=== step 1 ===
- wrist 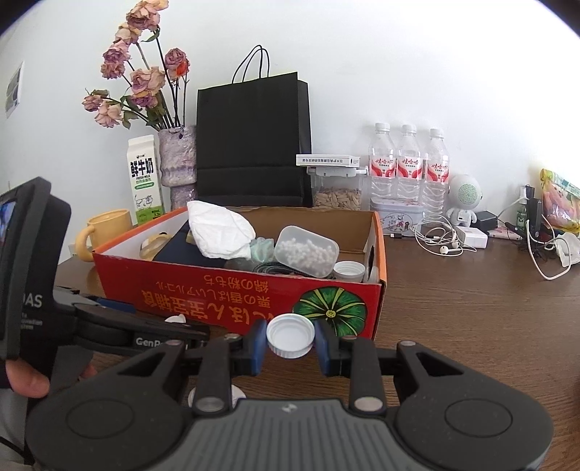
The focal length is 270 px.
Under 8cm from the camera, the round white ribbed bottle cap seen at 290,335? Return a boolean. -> false
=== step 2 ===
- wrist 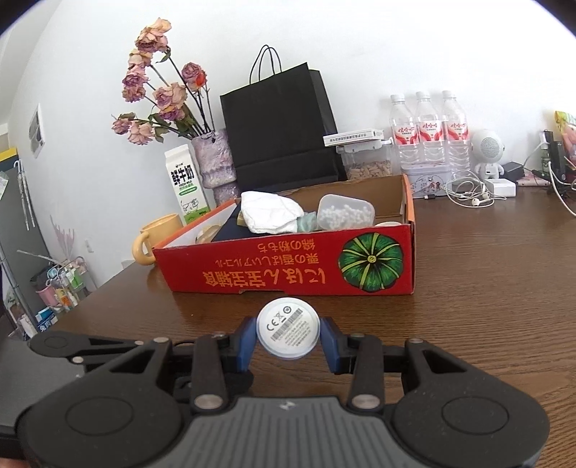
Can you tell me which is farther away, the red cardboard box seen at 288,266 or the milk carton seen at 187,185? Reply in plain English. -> In this photo, of the red cardboard box seen at 288,266 and the milk carton seen at 187,185, the more distant one is the milk carton.
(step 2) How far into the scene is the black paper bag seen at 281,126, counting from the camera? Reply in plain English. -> Measured from the camera, the black paper bag seen at 281,126 is 55.4cm away.
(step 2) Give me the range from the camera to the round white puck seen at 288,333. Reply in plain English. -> From the look of it, the round white puck seen at 288,333 is 14.1cm from the camera.
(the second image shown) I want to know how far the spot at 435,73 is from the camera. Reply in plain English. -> The distance from the camera to the spot at 435,73 is 44.8cm.
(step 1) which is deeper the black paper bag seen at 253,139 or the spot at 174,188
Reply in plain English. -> Ranking the black paper bag seen at 253,139 and the spot at 174,188 by depth, the farther comes out as the spot at 174,188.
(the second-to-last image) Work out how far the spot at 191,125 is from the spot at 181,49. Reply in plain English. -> The actual distance between the spot at 191,125 and the spot at 181,49 is close to 30.8cm.
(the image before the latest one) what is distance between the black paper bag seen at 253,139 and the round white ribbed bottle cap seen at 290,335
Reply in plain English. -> The estimated distance from the round white ribbed bottle cap seen at 290,335 to the black paper bag seen at 253,139 is 50.0cm.
